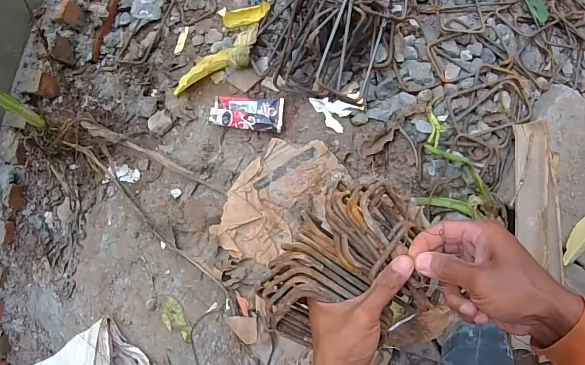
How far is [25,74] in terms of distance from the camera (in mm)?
598

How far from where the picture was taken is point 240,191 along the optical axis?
0.580 metres

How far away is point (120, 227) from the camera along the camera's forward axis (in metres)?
0.593

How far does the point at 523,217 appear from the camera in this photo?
0.455m

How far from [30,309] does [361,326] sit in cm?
64.1

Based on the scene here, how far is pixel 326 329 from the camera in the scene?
0.315 metres

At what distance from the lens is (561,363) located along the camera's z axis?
0.260m

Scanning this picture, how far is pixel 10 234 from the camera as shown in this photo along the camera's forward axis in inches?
23.27

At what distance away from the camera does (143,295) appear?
56.1cm

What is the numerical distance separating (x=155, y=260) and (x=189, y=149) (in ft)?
0.598

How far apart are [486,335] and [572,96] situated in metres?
0.351

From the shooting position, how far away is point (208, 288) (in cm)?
55.6

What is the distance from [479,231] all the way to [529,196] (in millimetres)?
213

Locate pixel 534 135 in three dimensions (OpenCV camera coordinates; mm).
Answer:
(304, -67, 435)

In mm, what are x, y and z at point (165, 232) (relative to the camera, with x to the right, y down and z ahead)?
(-186, 71, 563)

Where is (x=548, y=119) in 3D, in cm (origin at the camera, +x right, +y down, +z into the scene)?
(34.3, -9.4, 45.4)
